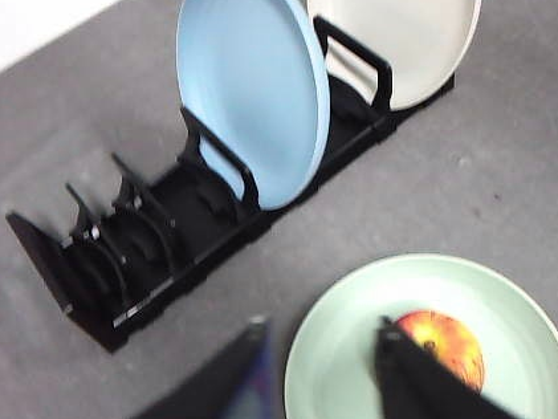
Question: Which object lies further away from the lens, the spot at (353, 108) or the plate at pixel (512, 321)? Answer in JSON.
Answer: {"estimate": "spot at (353, 108)"}

Question: What's the z-distance of the apple at pixel (448, 344) from the camera, in mm? A rough figure will do. Answer in JSON.
Answer: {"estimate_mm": 400}

Question: I want to know how far the plate at pixel (512, 321) is from the apple at pixel (448, 344). [mm] A rough figure will do. Answer in JSON.
Answer: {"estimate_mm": 69}

Question: What distance is the spot at (215, 265) from the camera at, in mm? A rough figure will do. Answer in JSON.
Answer: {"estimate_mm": 531}

Question: Which is nearer to us in this shot, the spot at (508, 76) or the spot at (536, 391)? Answer in JSON.
Answer: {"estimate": "spot at (536, 391)"}

Question: Compute the norm of the vector from the spot at (353, 108) to the spot at (215, 265). [mm] A rough figure will do. Answer in JSON.
Answer: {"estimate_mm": 200}

